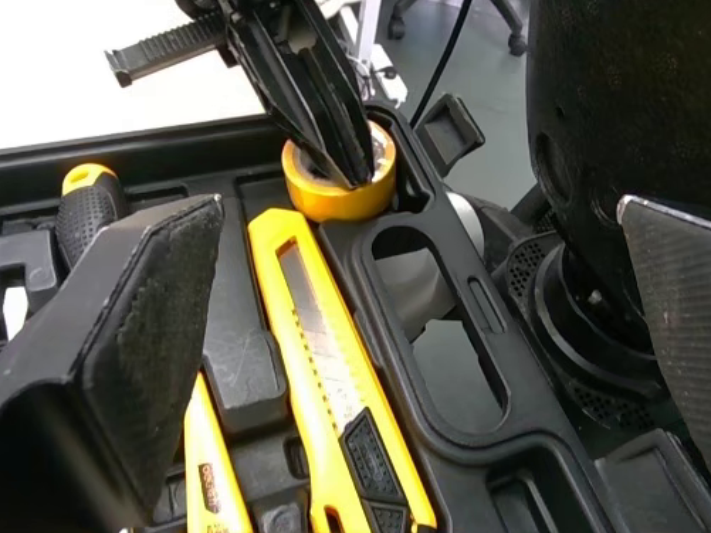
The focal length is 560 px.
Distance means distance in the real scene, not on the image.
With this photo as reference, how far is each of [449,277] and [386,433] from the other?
0.214 ft

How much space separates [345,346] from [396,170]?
90 millimetres

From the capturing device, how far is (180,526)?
6.44 inches

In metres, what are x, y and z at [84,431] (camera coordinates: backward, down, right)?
(-0.060, 0.017, -0.028)

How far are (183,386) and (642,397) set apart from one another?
26.8 cm

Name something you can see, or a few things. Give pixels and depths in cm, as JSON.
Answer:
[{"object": "yellow tape roll", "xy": [312, 189], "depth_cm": 22.6}]

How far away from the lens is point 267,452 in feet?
0.595

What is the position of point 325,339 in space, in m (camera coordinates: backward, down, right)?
(-0.203, 0.026, -0.011)

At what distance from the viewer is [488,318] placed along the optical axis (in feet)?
0.667

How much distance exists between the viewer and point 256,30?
0.696 ft

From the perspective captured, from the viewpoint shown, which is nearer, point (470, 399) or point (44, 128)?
point (470, 399)

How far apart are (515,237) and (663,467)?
242 mm

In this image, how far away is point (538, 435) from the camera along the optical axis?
6.84 inches

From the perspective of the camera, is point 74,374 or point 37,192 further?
point 37,192

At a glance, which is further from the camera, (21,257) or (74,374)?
(21,257)

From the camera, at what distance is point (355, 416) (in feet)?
0.607

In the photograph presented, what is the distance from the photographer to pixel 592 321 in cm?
28.2

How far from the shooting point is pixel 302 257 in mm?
225
